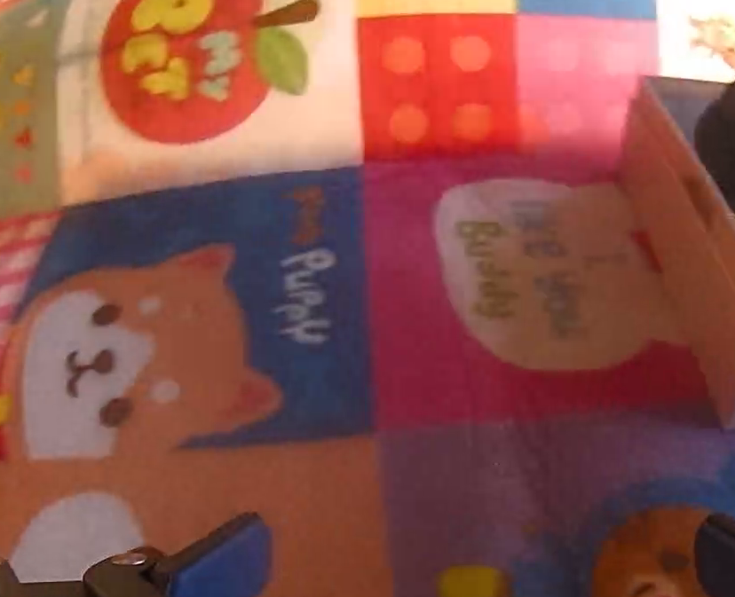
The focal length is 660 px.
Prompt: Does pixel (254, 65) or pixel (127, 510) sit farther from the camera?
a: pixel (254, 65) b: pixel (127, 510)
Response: a

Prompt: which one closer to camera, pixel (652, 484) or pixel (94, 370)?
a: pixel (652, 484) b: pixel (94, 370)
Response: a

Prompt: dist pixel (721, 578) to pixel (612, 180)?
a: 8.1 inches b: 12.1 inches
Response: b

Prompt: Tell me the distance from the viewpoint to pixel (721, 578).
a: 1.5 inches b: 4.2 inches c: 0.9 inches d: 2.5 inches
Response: b

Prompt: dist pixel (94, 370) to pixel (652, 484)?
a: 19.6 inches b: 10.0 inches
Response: b

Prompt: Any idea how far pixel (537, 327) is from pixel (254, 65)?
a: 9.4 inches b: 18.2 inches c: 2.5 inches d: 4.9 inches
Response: a

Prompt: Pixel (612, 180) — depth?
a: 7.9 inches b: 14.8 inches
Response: b

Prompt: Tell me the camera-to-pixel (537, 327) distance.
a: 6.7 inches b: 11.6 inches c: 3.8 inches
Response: b

